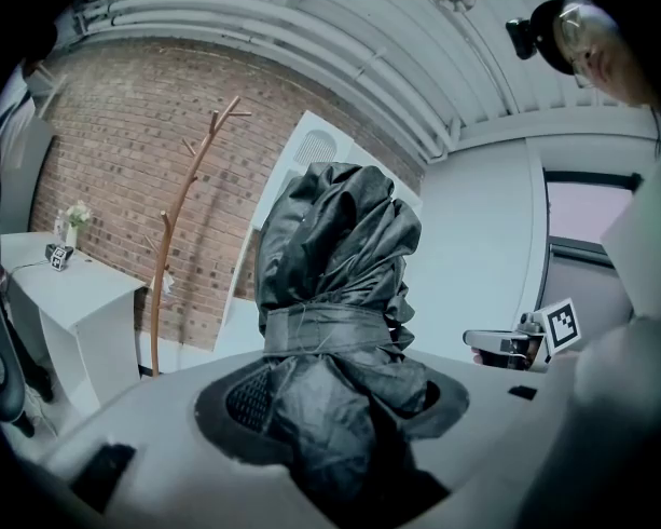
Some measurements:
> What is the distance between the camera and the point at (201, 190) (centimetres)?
76.4 centimetres
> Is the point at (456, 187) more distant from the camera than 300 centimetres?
No
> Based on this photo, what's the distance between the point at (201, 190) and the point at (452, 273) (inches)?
69.2 inches
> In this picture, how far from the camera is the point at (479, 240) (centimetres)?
93.1 centimetres
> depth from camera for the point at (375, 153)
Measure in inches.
48.2 inches
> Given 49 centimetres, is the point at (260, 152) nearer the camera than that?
No
